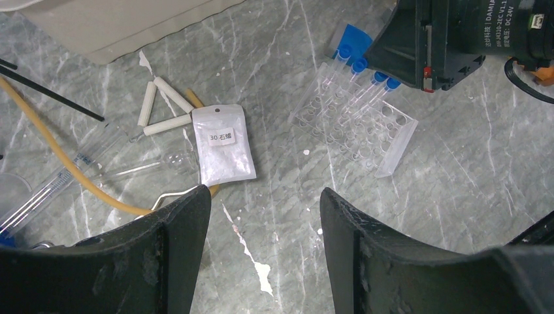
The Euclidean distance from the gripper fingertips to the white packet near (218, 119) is 20cm.
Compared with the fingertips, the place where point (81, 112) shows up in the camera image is higher.
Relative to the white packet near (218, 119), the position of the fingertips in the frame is lower.
